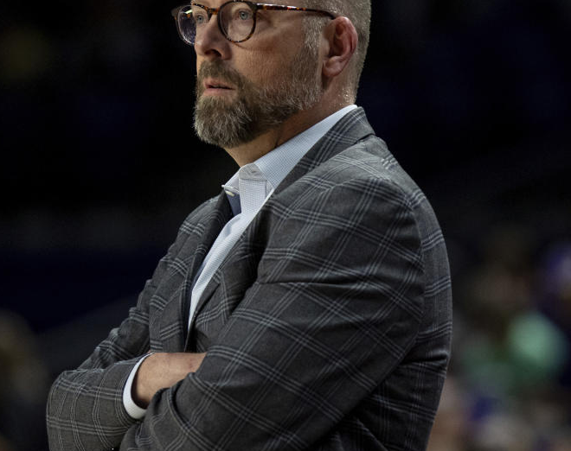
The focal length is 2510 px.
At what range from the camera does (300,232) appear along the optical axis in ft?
11.1

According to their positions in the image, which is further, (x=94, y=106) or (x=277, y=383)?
(x=94, y=106)

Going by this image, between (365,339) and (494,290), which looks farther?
(494,290)

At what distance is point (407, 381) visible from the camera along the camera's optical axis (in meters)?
3.46

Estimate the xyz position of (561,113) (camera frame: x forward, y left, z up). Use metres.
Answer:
(15.40, -1.69, 0.69)

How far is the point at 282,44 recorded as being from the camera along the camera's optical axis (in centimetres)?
369

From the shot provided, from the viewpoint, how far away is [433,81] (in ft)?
51.2

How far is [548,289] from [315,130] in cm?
888

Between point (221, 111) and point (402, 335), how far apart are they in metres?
0.56

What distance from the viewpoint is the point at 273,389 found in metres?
3.24

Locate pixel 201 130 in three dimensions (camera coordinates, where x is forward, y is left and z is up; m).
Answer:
(3.78, 0.13, 0.14)

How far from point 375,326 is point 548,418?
776cm

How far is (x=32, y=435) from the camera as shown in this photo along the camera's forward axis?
11.1m

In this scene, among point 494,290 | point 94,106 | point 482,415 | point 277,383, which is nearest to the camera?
point 277,383

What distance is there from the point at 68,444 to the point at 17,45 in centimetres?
1355

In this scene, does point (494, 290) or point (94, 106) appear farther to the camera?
point (94, 106)

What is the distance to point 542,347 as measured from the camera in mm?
11745

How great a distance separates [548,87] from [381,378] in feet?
40.0

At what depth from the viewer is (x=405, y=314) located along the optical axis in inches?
132

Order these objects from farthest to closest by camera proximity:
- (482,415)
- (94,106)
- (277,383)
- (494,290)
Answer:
(94,106), (494,290), (482,415), (277,383)

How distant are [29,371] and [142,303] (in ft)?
24.9

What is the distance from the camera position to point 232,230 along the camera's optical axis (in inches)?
152

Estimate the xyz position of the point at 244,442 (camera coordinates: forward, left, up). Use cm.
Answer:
(323, 5, -28)
